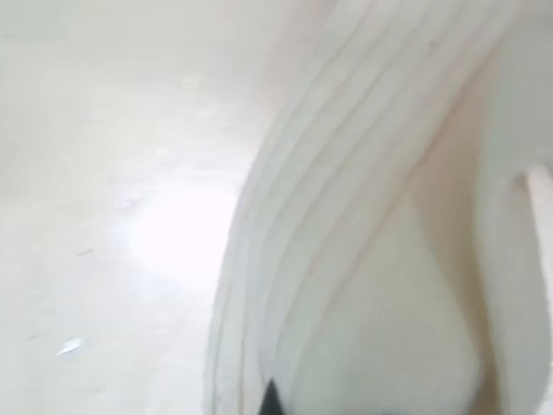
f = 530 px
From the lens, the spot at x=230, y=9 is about 18.7 cm away.
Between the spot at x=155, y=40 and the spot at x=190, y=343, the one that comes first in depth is the spot at x=155, y=40.
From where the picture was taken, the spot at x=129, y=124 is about 21.1 cm away.
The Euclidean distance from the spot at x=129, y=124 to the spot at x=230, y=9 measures 5.9 cm.
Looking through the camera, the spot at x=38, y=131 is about 22.2 cm away.
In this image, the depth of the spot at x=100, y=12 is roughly 20.0 cm.
